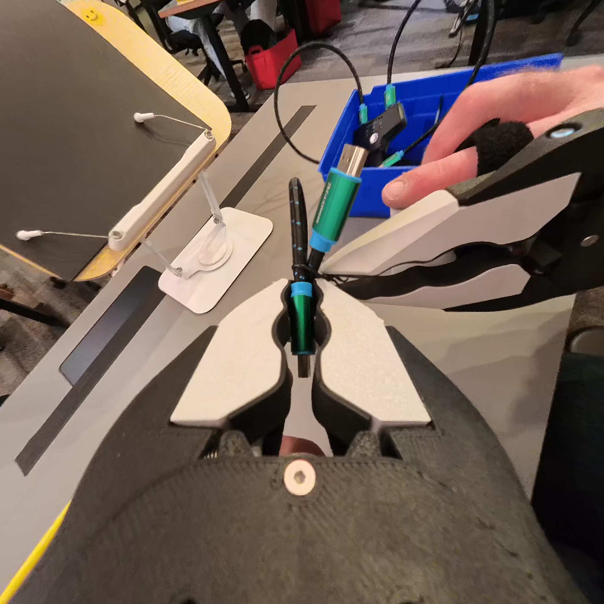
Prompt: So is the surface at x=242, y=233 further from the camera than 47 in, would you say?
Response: No

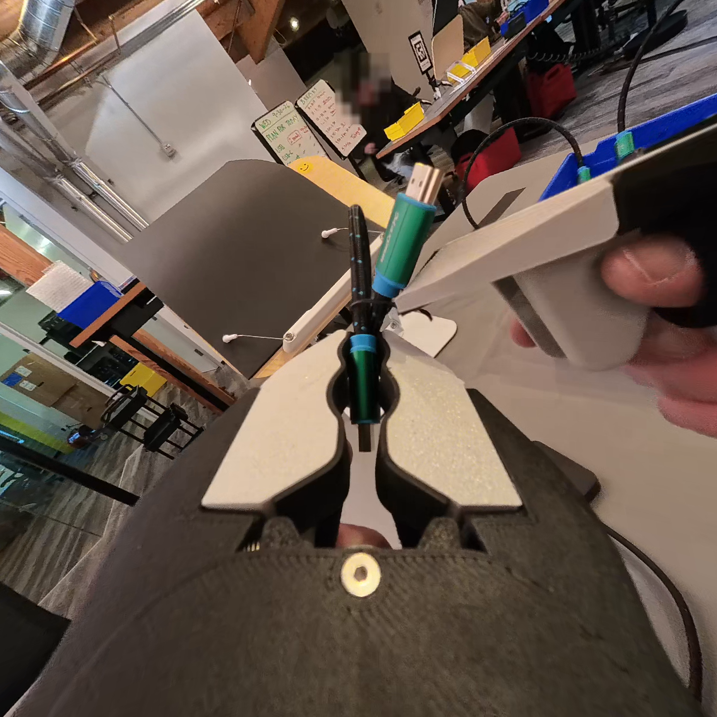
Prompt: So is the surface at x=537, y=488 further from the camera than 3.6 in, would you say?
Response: No

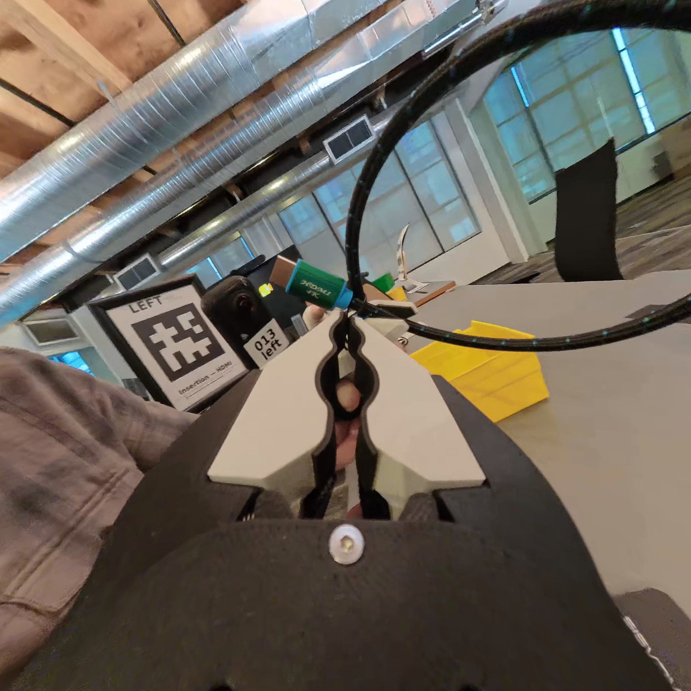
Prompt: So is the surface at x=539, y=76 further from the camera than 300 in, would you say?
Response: No

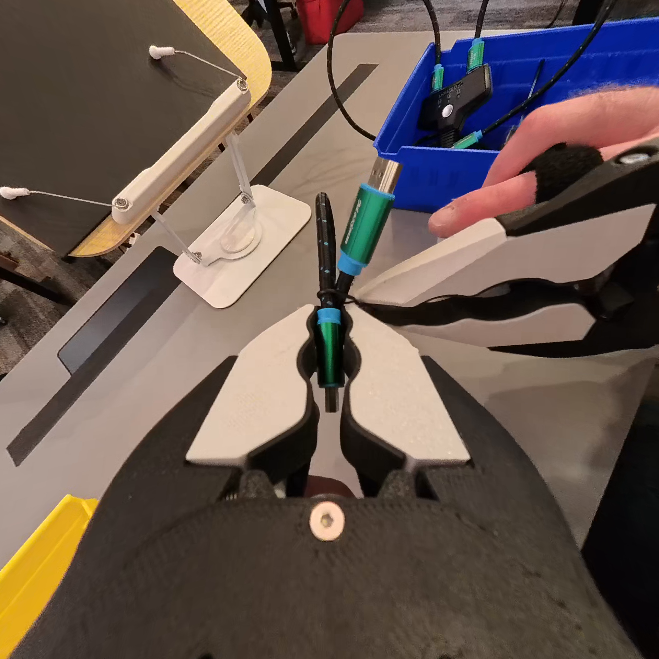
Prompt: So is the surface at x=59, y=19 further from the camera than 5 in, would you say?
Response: Yes

